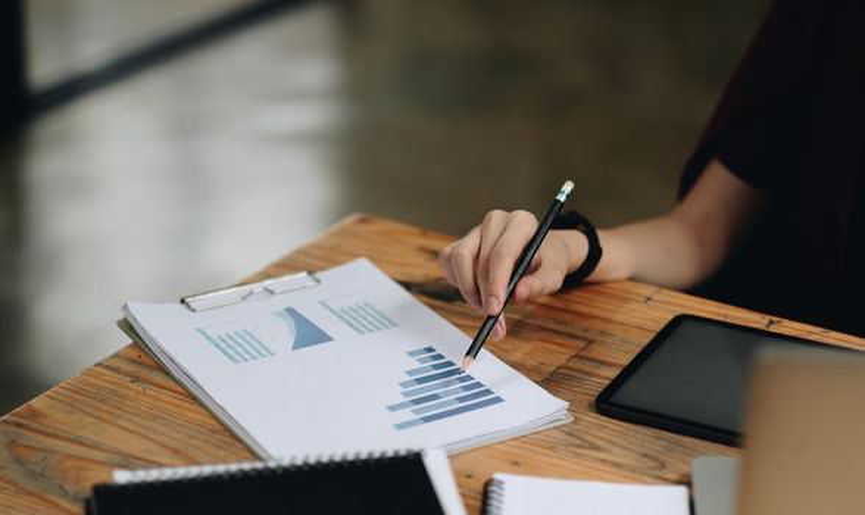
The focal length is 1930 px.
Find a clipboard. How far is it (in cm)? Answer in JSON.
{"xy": [233, 297], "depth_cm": 143.1}
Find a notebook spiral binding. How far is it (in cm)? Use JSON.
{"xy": [255, 467], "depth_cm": 117.2}
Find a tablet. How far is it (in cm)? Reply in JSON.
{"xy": [695, 377], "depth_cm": 133.3}
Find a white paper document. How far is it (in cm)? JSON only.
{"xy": [340, 370], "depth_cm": 132.4}
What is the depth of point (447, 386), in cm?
131.0
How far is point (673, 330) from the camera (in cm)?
139.9
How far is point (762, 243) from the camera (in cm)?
170.4
